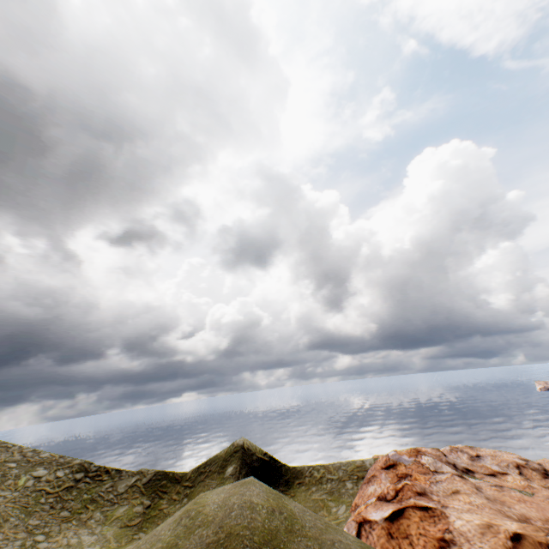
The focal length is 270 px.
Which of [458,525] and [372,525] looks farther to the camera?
[372,525]

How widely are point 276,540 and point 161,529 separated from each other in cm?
409

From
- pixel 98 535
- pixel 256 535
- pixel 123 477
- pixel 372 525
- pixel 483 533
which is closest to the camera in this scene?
pixel 256 535

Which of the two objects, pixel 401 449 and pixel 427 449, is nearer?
pixel 427 449

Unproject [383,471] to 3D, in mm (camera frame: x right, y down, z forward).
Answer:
(9376, 17011, 23719)

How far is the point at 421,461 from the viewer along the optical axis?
22969 millimetres

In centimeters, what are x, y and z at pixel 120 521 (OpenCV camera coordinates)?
(-1279, 2048, 2280)

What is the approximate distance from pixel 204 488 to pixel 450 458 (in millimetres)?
26931

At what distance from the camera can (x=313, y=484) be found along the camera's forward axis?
25.4 metres

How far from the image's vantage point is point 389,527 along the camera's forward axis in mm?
14805

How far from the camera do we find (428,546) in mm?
13367

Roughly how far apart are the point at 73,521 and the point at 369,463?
26024mm

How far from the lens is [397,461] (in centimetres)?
2394

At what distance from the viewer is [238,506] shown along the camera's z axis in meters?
8.64

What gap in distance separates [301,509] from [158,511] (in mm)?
21282

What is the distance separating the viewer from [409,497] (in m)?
16.9

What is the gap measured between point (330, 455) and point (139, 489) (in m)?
68.1

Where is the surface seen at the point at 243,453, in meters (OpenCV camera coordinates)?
(-3.07, 17.55, 26.94)

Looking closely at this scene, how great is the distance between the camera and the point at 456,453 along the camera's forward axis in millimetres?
33094

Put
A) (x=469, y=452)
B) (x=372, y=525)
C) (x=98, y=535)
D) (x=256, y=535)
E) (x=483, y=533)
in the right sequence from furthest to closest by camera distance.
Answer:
1. (x=469, y=452)
2. (x=98, y=535)
3. (x=372, y=525)
4. (x=483, y=533)
5. (x=256, y=535)

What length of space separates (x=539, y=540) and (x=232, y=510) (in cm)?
1459

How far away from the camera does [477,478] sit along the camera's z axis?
2675cm

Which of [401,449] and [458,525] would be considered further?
[401,449]
